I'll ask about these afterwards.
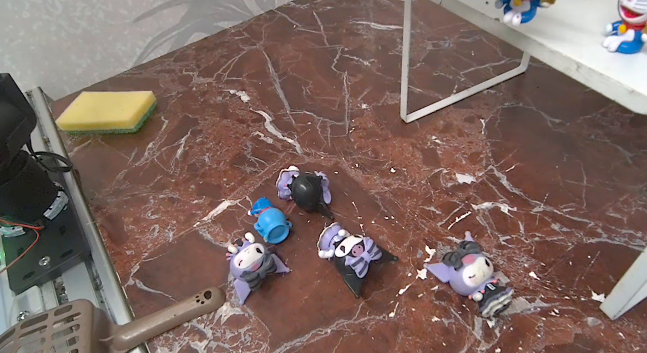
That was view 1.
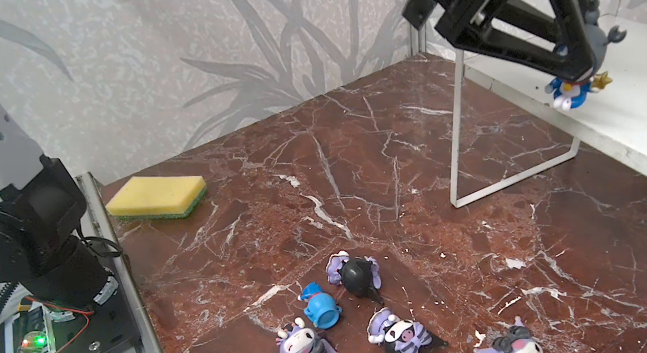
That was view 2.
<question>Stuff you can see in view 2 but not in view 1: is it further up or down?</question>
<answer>up</answer>
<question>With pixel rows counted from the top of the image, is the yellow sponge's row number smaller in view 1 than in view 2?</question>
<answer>yes</answer>
